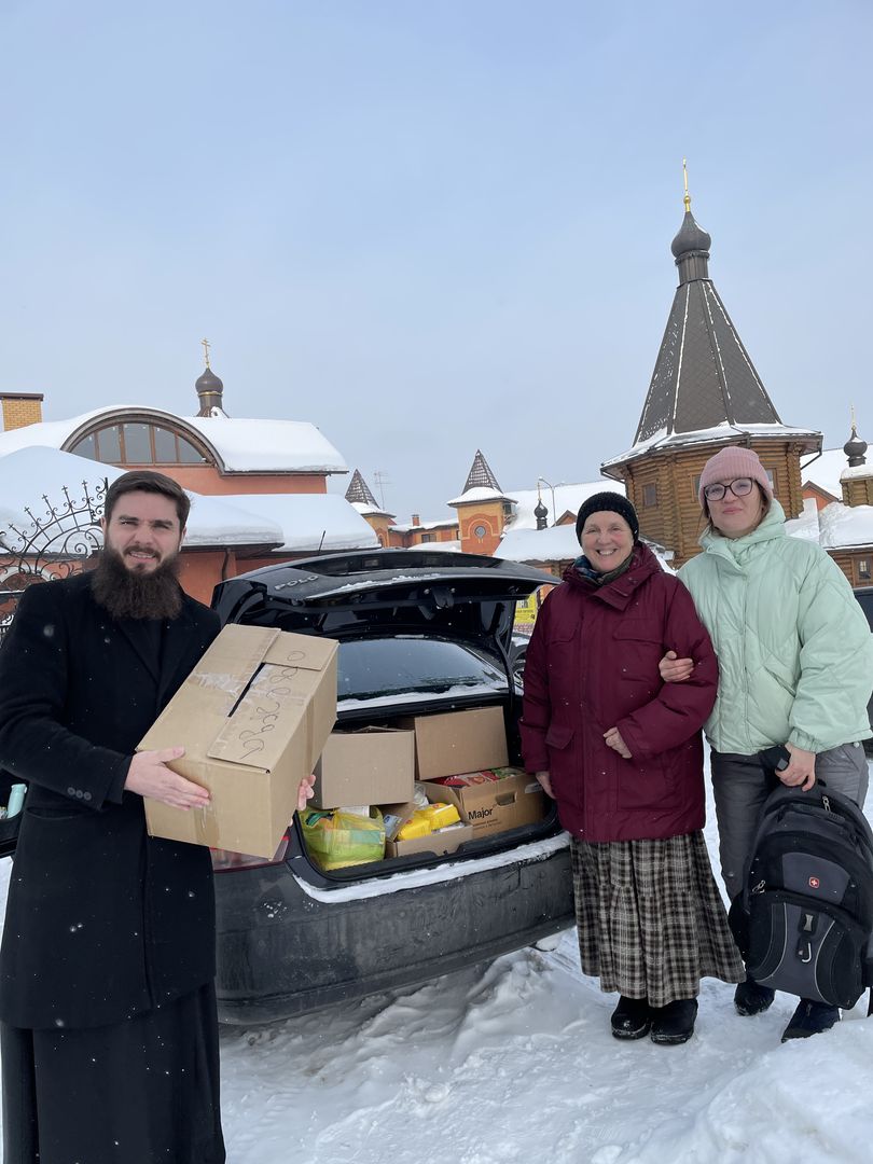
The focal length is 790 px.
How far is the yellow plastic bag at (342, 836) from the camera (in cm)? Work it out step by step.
Edges: (303, 840), (386, 840)
Actual size ≈ 29.4 cm
Size in the image = 386 - 303 = 83 px
Distance = focal length · actual size / size in the image = 790 · 29.4 / 83 = 279.8 cm
